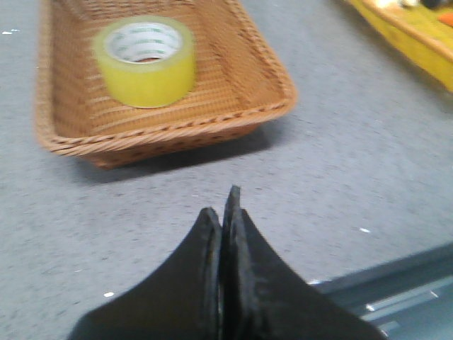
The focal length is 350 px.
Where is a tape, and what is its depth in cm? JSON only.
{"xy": [144, 52], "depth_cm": 44.1}
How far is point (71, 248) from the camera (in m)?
0.301
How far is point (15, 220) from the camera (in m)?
0.318
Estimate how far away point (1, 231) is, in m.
0.310
